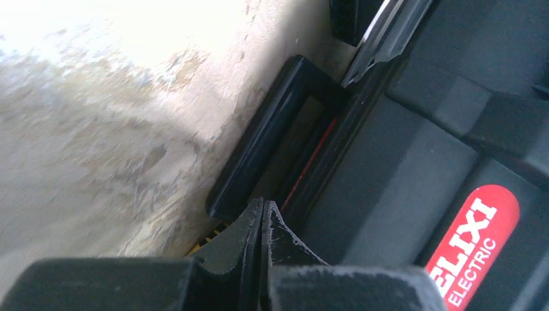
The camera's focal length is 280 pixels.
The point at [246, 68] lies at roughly 15 cm from the camera.
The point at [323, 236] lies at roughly 13 cm from the camera.
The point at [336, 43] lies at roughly 28 cm from the camera.
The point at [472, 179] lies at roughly 12 cm from the camera.
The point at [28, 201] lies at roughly 8 cm from the camera.
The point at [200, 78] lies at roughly 13 cm from the camera.
